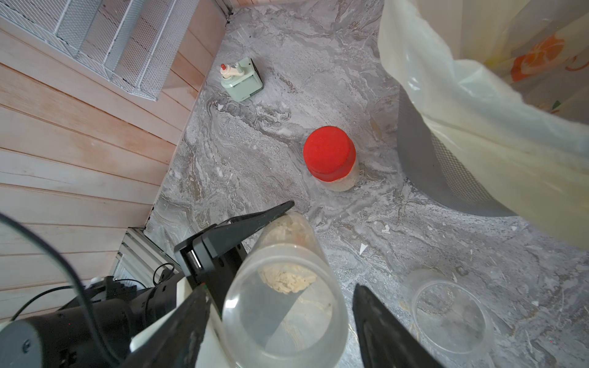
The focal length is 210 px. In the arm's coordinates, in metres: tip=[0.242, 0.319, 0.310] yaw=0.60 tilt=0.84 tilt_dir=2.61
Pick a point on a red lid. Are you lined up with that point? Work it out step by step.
Red lid: at (330, 156)
Where the gripper would land if lowered vertically: (357, 260)
Error right in the picture ≈ -0.009 m
Error up in the picture ≈ 0.130 m
Picture right, in the arm's axes = (cos(yaw), sin(yaw)) = (cos(0.60), sin(0.60)) = (0.825, 0.565)
Picture up, in the arm's axes = (-sin(yaw), cos(yaw)) = (-0.565, 0.825)
Move = error right × picture right + error up × picture up = -0.009 × (0.825, 0.565) + 0.130 × (-0.565, 0.825) = (-0.081, 0.102) m
New position = tip + move = (0.242, 0.319) + (-0.081, 0.102) = (0.161, 0.421) m
Length of the move = √((-0.081)² + 0.102²) = 0.130 m
Lined up (within 0.02 m)? 0.130 ≥ 0.02, so no
